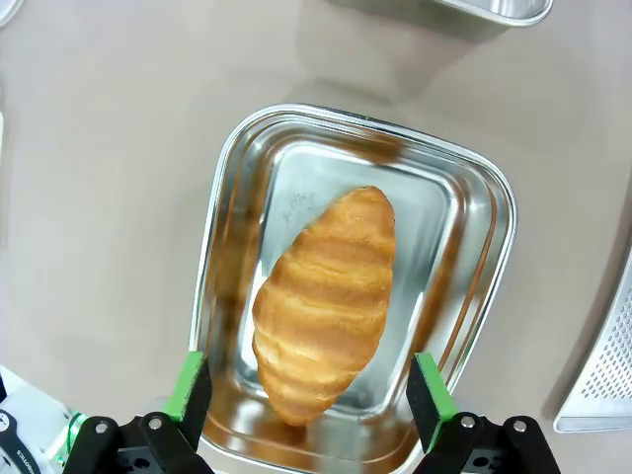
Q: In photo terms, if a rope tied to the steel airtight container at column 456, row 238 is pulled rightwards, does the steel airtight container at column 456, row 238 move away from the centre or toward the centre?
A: away from the centre
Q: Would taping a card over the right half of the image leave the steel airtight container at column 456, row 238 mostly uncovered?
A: no
